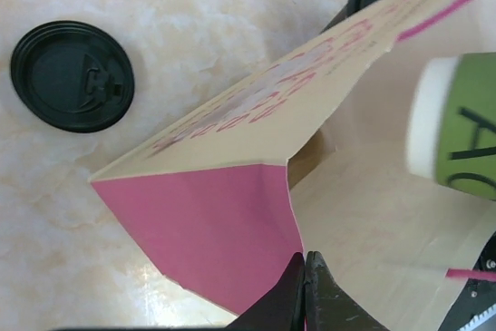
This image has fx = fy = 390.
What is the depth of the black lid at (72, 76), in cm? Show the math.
Physical span ≈ 9.2 cm
Opposite edges: (35, 114), (112, 37)
Span in the image = √((112 − 35)² + (114 − 37)²) = 109 px
Depth = focal length × physical span ÷ span in the image = 390 × 9.2 ÷ 109 = 32.9 cm
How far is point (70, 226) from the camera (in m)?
0.357
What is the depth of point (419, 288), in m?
0.215
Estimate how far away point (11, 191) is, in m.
0.336
